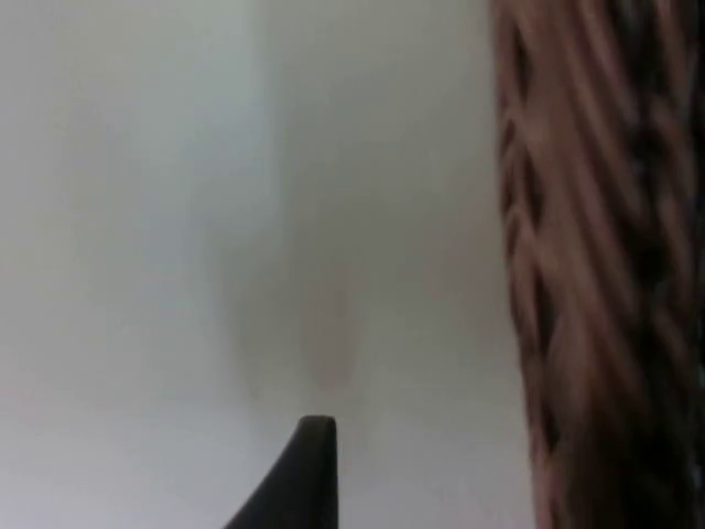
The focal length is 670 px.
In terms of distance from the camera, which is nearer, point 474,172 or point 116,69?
point 116,69

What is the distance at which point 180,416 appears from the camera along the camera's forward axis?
14.5cm

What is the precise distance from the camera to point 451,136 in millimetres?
155

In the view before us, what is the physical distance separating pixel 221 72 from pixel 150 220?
0.034m

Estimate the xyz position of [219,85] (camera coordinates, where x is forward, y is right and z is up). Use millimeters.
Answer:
(142, -29, 40)

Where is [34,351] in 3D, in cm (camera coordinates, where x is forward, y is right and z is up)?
(13.7, -6.5, -1.5)

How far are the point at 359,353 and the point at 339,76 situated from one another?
0.202ft

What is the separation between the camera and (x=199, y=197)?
14.3cm

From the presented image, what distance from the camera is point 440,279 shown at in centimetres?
15.7

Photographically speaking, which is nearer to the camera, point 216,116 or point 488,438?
point 216,116

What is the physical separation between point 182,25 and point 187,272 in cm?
5.1

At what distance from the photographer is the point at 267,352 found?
149 millimetres

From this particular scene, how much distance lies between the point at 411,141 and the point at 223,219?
4.6cm

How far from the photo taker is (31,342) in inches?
5.40

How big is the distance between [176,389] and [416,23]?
0.096 m

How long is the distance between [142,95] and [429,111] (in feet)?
0.203

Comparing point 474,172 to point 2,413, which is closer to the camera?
point 2,413

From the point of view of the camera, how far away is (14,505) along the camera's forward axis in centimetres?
13.9

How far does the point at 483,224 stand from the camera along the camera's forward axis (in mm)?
159

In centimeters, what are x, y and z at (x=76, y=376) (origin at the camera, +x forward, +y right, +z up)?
(14.0, -5.7, -2.0)

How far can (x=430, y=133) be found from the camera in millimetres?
154
